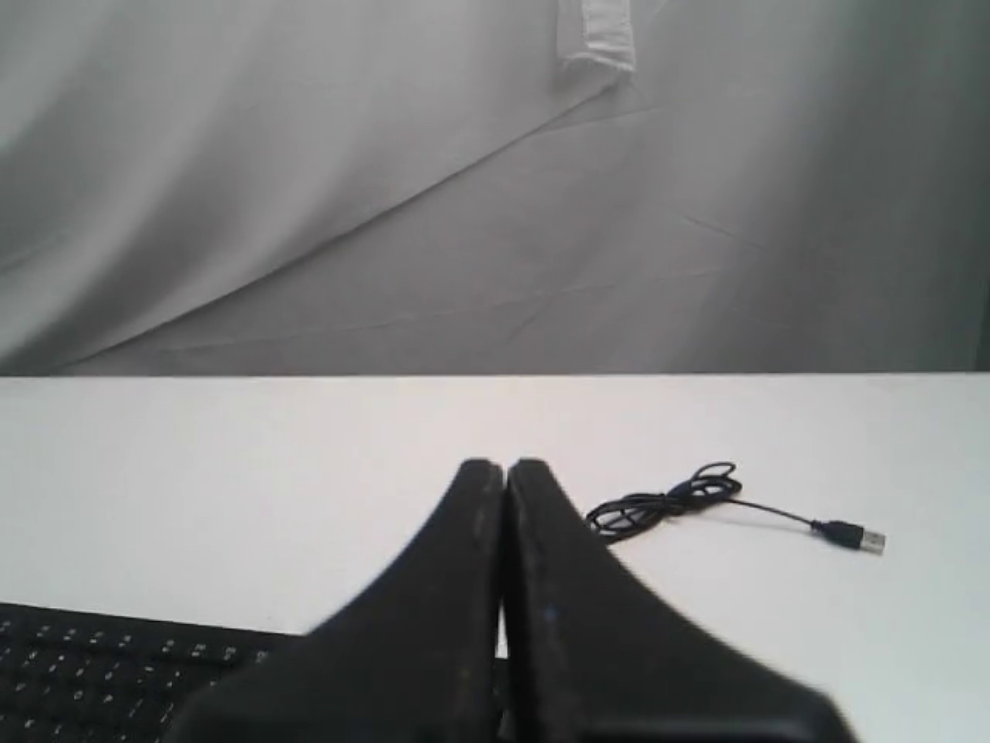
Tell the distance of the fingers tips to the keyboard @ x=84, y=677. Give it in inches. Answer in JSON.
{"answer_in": 15.4}
